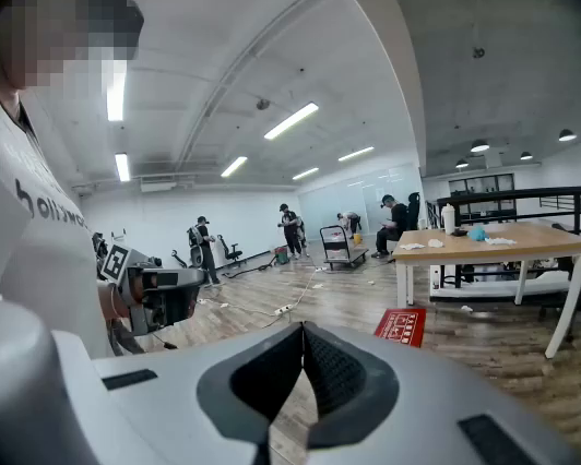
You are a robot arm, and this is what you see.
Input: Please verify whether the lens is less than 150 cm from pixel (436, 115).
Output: No.
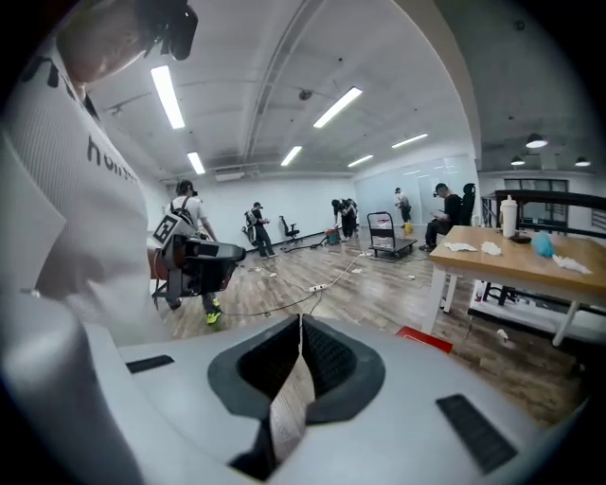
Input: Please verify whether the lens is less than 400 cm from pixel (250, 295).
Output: Yes.
